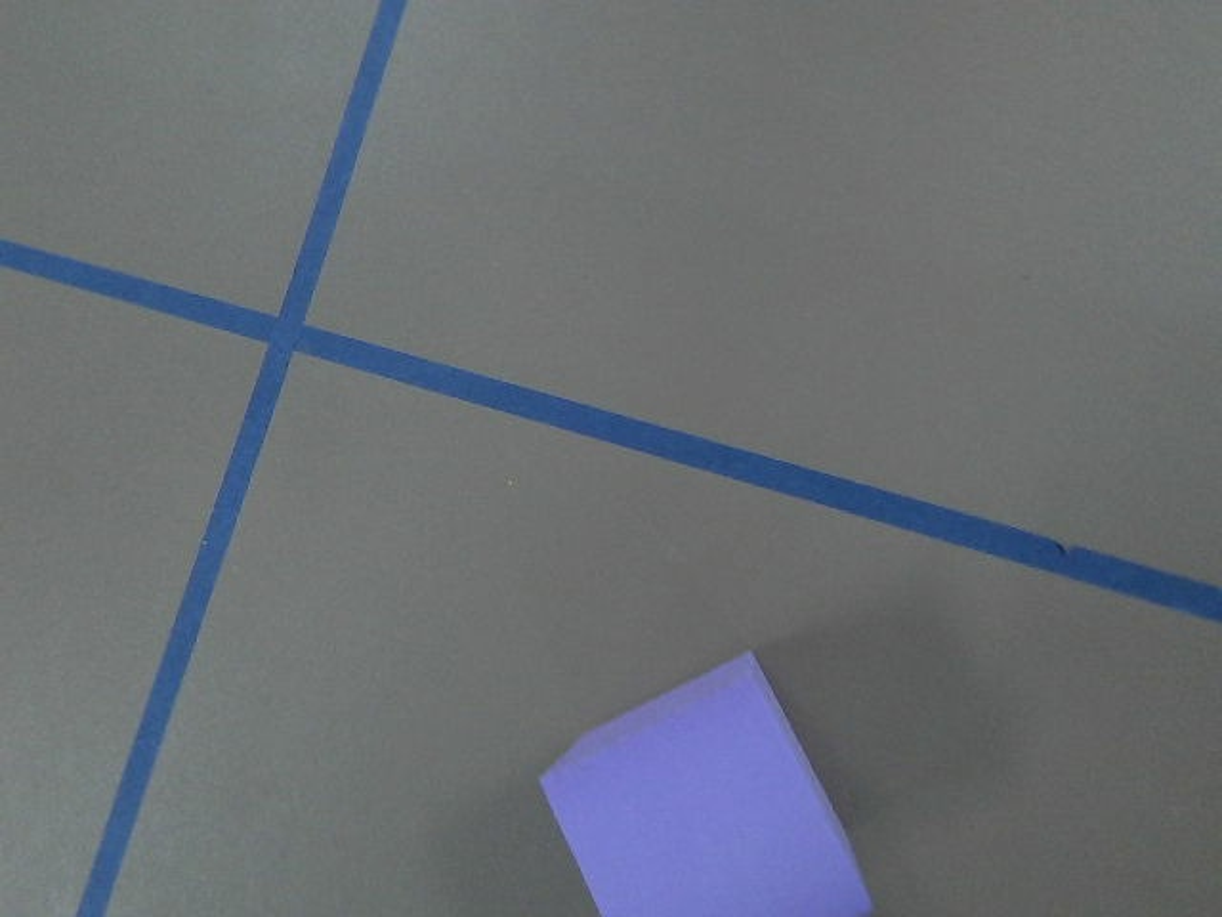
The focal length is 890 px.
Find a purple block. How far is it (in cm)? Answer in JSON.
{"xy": [694, 810], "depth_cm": 21.7}
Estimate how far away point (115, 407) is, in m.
0.323
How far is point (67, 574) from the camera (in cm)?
31.9
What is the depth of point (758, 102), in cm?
29.9
